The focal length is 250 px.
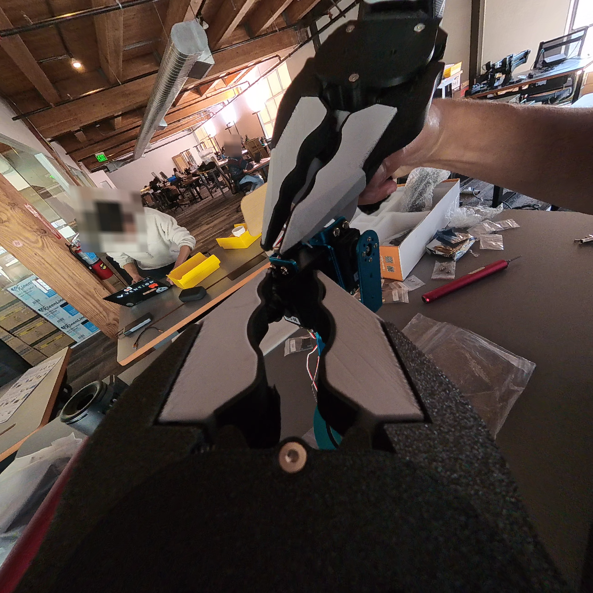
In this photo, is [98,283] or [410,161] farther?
[98,283]

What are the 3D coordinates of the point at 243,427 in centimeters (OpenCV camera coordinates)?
(-1.5, 3.8, 7.2)

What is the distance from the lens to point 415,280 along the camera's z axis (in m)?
0.527

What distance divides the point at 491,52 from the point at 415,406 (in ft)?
23.743

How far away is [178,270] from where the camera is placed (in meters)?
1.681

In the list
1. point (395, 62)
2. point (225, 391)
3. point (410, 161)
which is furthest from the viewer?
point (410, 161)

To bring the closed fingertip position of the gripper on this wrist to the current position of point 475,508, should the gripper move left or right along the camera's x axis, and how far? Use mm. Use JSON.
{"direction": "right", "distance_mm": 34}

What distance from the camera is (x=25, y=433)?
1.136 meters

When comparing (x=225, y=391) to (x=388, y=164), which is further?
(x=388, y=164)

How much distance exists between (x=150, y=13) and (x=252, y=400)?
259.38 inches

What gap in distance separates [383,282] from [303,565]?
0.557 meters

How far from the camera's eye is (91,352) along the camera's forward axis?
3.197m

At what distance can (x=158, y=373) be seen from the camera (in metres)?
0.074

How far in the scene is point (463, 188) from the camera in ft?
9.736

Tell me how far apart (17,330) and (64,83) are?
15.976 ft

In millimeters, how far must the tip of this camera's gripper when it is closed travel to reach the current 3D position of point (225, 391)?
95

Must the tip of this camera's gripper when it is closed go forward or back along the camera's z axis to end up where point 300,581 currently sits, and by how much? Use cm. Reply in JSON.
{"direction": "back", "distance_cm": 11.5}

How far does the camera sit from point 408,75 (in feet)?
0.447

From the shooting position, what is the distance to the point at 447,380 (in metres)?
0.073

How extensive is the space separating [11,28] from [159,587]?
494.2cm

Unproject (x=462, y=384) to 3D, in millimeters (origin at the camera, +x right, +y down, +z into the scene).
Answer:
(227, 121, 340)

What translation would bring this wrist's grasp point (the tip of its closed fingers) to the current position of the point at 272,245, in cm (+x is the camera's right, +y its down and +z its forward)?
(-1.5, -1.7, 0.2)

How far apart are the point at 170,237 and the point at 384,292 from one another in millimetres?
1757

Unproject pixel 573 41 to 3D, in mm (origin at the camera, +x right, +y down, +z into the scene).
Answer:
(3224, -2972, 2900)

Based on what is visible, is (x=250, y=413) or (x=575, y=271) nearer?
(x=250, y=413)

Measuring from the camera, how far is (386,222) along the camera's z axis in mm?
641

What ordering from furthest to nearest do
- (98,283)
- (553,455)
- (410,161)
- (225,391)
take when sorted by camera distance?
(98,283) → (553,455) → (410,161) → (225,391)
